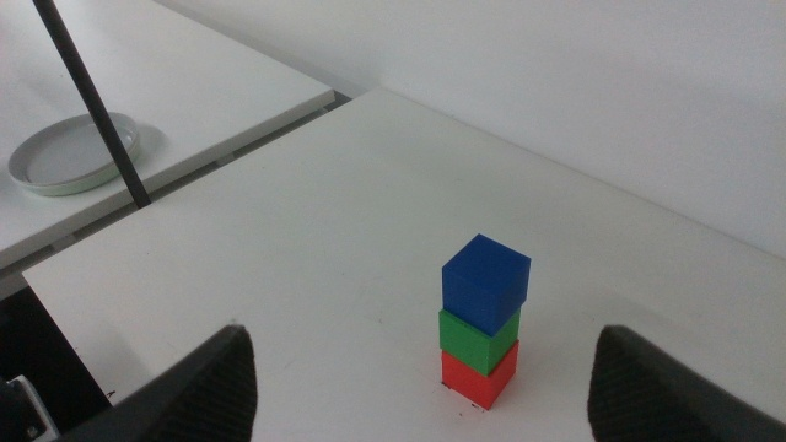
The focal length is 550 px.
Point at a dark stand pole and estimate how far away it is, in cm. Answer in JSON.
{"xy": [127, 172], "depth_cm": 70.3}
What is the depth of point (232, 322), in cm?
59.5
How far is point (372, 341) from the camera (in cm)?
56.9
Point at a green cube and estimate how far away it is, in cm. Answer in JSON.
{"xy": [479, 349], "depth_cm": 45.2}
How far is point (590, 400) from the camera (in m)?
0.119
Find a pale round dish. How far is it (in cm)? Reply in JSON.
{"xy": [62, 165], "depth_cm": 81.3}
